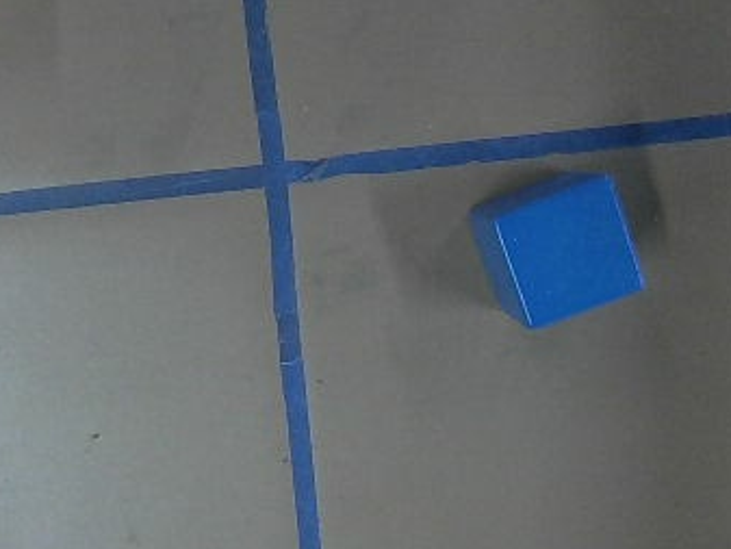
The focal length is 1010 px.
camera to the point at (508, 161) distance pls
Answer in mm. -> 454 mm
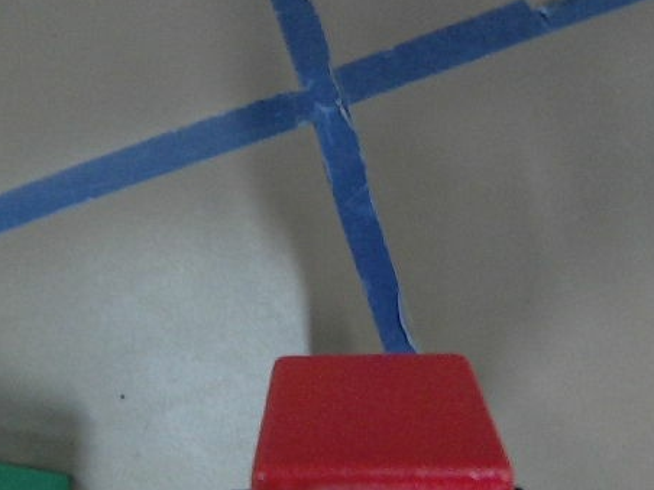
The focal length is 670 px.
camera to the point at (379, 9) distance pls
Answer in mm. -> 170 mm
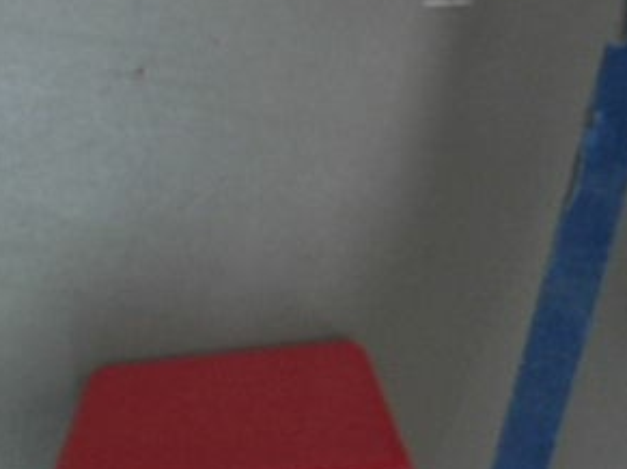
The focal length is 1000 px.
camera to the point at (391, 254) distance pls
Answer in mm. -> 173 mm
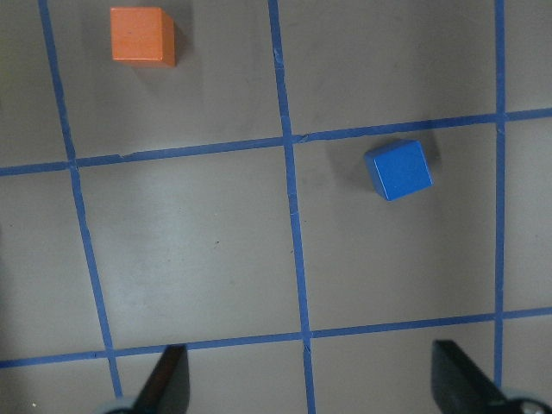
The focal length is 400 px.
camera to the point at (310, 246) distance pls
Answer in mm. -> 472 mm
